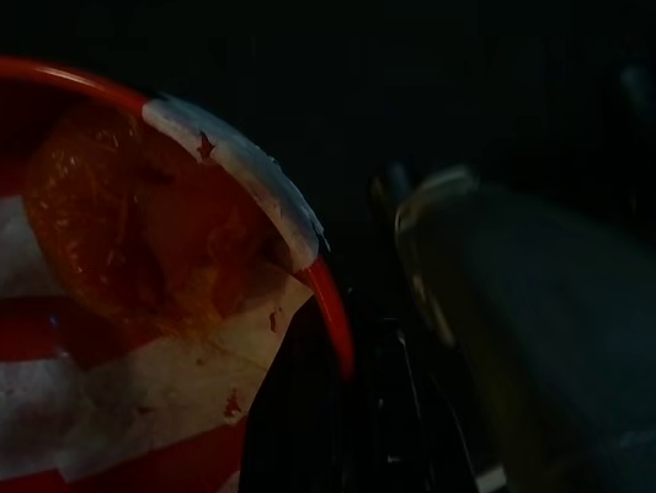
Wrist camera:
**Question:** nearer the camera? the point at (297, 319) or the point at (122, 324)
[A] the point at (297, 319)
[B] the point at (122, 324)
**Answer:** A

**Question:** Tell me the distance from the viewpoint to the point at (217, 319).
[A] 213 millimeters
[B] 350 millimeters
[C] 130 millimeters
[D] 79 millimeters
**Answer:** C

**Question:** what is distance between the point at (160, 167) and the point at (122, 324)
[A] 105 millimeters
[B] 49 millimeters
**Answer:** B

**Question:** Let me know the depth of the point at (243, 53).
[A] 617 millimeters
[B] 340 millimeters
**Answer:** A

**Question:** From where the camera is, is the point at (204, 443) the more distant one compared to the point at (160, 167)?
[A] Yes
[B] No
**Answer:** A

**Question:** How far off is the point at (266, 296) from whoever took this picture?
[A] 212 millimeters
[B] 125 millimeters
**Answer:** B

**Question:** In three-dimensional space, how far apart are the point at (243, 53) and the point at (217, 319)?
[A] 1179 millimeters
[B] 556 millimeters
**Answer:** B

